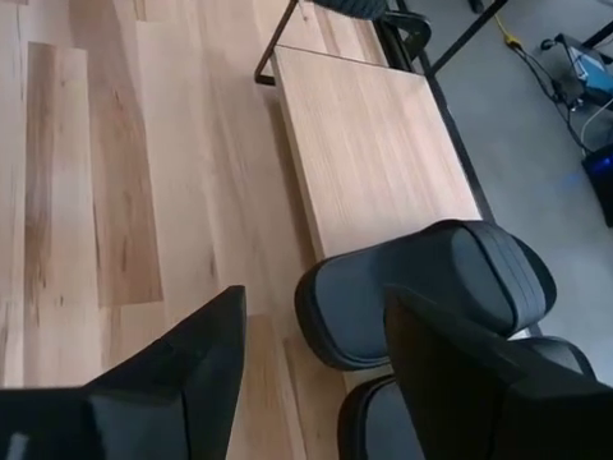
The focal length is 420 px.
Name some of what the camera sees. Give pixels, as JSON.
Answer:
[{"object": "shelved slides", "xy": [425, 294]}]

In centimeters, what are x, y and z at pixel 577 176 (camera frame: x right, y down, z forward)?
(165.4, -32.4, 261.7)

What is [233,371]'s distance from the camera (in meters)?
0.086

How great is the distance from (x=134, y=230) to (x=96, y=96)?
124 mm

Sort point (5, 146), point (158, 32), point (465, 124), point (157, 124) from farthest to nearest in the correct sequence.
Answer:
point (465, 124) → point (158, 32) → point (157, 124) → point (5, 146)

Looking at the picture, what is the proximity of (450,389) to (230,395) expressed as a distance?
0.140 ft

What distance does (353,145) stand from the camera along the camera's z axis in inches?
15.45

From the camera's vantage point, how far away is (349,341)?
272mm

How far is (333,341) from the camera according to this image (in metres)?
0.266

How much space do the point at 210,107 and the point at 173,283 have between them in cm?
17.5

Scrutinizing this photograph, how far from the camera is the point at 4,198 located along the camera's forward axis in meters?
0.270

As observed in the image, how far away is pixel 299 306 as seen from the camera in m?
0.278

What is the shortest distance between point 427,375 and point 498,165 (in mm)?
2456

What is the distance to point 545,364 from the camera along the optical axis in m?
0.068

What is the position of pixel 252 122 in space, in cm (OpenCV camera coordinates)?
(-5.3, -10.5, 40.1)

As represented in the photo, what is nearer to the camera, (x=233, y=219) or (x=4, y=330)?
(x=4, y=330)

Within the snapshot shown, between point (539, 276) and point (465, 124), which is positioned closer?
point (539, 276)

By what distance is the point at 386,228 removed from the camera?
368mm
